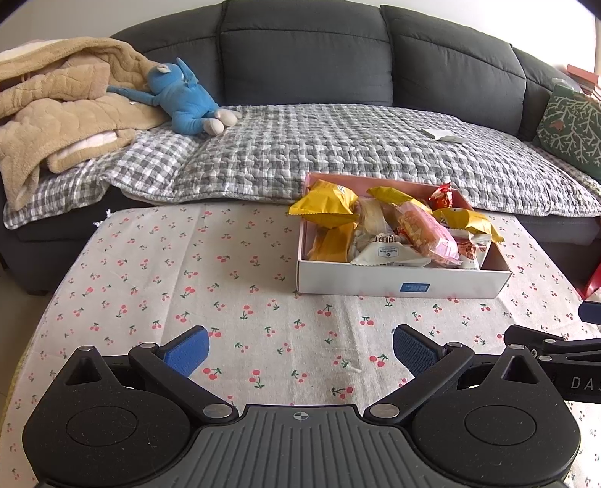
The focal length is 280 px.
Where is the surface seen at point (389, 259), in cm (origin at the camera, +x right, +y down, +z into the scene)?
(8.9, 1.5, 27.4)

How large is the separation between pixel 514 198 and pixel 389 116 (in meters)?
0.411

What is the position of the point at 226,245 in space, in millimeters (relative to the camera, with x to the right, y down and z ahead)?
(-99, 2, 374)

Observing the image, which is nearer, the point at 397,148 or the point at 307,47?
the point at 397,148

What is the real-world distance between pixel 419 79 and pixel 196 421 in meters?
1.041

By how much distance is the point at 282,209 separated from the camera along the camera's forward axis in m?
0.442

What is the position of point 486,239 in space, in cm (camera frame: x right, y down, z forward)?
(21.9, -0.9, 28.5)

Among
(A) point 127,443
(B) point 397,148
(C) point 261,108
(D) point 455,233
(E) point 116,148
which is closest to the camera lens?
(A) point 127,443

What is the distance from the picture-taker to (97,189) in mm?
450

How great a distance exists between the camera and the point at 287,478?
0.039 metres

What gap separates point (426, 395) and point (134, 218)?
1.592ft

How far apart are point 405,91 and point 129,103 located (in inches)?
34.69

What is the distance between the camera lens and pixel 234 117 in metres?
0.647

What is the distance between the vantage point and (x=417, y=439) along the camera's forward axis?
0.153 feet

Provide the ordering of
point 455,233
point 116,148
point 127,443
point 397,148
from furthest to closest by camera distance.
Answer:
point 116,148 → point 397,148 → point 455,233 → point 127,443

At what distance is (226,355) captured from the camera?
0.247 metres

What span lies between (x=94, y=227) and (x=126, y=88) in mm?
493

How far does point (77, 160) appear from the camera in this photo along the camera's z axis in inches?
19.02

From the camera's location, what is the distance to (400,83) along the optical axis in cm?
83.0

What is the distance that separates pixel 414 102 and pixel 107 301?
3.294 ft

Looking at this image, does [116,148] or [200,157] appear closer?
[200,157]

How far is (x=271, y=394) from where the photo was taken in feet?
0.713
